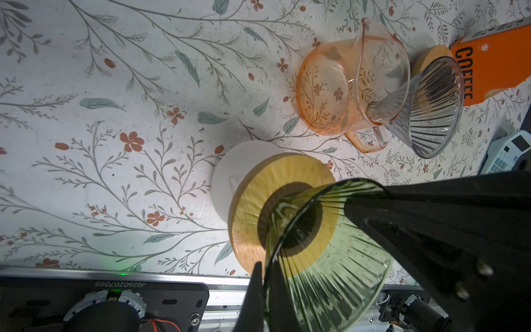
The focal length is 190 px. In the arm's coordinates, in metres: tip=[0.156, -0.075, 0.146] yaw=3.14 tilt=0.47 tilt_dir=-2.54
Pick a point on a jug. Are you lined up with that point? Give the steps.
Jug: at (351, 72)
Spot straight below the gripper: (240, 230)
Error right in the picture: about 0.111 m
Error up in the picture: about 0.112 m
Picture right, in the arm's axes = (cos(yaw), sin(yaw)) = (cos(3.14), sin(3.14)) = (-1.000, 0.002)
Picture up, in the arm's axes = (-sin(yaw), cos(yaw)) = (-0.002, -1.000)
Move = error right * picture right + error up * picture up = 0.111 * (-1.000, 0.002) + 0.112 * (-0.002, -1.000) = (-0.111, -0.112) m
New position = tip + move = (0.156, -0.075) + (-0.111, -0.112) = (0.045, -0.187) m
Length of the move = sqrt((-0.111)^2 + (-0.112)^2) = 0.158 m
Lined up (within 0.02 m)? 0.158 >= 0.02, so no
